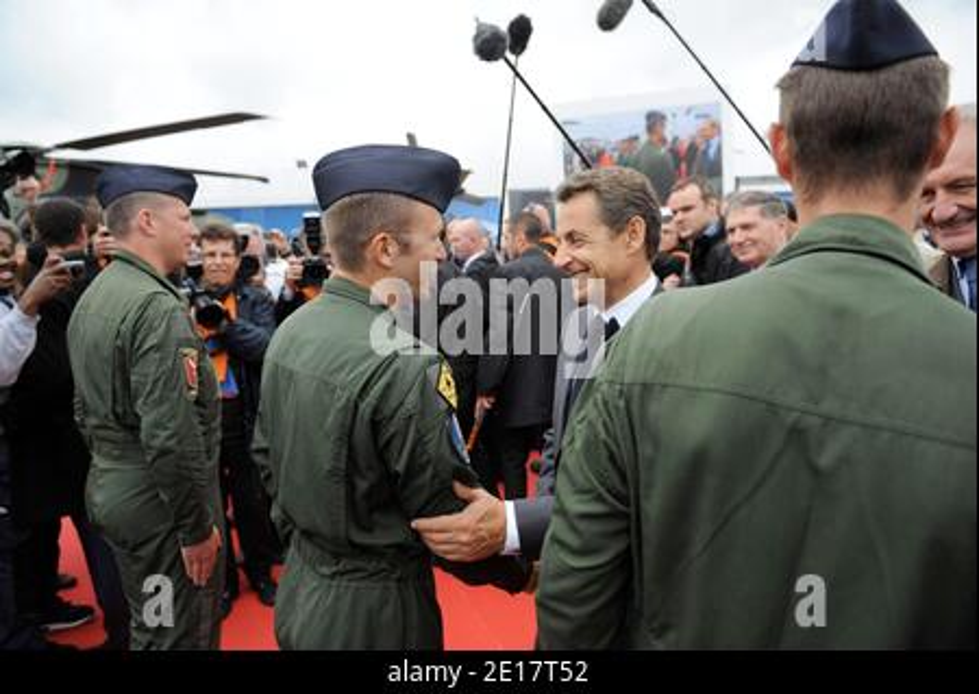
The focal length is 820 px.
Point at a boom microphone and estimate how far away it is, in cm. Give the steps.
Pixel: (494, 55)
Opposite edges: (477, 27), (592, 166)
Size in pixels = sqrt((592 - 477)^2 + (166 - 27)^2) = 180 px
Real size ≈ 68.1 cm
Distance from the camera = focal length * real size / size in pixels = 820 * 68.1 / 180 = 310.2 cm
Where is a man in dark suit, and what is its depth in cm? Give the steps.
Pixel: (627, 286)
Opposite edges: (475, 560), (636, 172)
Size in pixels = sqrt((636 - 475)^2 + (560 - 172)^2) = 420 px
Real size ≈ 102.5 cm
Distance from the camera = focal length * real size / size in pixels = 820 * 102.5 / 420 = 200.1 cm
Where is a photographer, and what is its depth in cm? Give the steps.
Pixel: (238, 377)
Opposite edges: (225, 225), (264, 603)
Size in pixels = sqrt((264 - 225)^2 + (603 - 225)^2) = 380 px
Real size ≈ 140.1 cm
Distance from the camera = focal length * real size / size in pixels = 820 * 140.1 / 380 = 302.3 cm
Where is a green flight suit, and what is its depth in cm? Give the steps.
Pixel: (151, 444)
Opposite edges: (125, 253), (181, 649)
Size in pixels = sqrt((181 - 125)^2 + (649 - 253)^2) = 400 px
Real size ≈ 100.3 cm
Distance from the camera = focal length * real size / size in pixels = 820 * 100.3 / 400 = 205.6 cm
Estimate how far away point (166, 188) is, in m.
2.285
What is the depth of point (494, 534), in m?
1.636
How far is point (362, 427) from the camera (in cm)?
153.4
